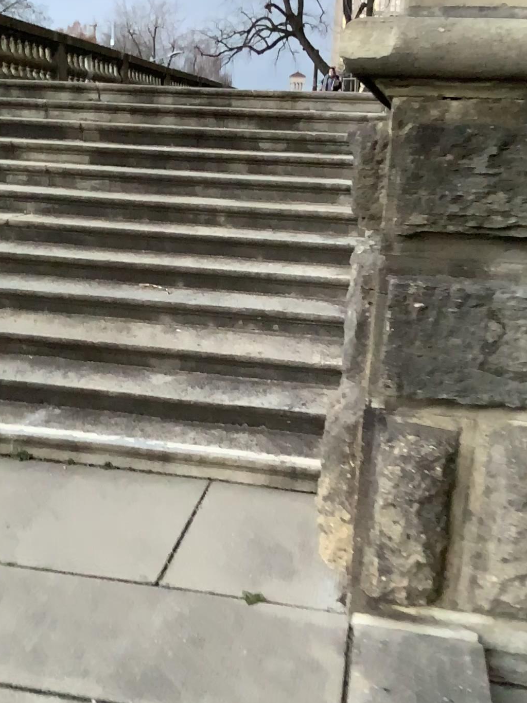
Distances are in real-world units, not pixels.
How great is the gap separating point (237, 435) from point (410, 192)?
6.07 ft

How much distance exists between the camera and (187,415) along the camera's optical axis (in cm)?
397

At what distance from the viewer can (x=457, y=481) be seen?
243 cm

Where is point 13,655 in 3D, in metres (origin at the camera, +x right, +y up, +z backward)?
(-0.72, -0.88, -2.35)

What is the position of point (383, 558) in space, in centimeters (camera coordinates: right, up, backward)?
(37, -63, -250)

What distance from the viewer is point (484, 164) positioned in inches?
85.9

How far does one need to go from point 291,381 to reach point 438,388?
71.2 inches

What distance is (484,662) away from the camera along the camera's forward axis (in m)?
2.54

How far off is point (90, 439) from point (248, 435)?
0.73 m

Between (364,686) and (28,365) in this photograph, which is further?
(28,365)

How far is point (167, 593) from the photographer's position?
2.73 m

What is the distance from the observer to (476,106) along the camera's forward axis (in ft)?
7.17

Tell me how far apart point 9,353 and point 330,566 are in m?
2.21

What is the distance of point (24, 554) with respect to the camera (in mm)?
2917

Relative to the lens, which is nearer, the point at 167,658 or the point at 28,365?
the point at 167,658

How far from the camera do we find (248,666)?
2.37m

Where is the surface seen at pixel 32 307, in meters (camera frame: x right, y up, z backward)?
(-1.29, 0.24, -4.56)

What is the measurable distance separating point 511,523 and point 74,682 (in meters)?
1.32

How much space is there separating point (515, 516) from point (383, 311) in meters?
0.71

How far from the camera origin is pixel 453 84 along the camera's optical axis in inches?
87.0
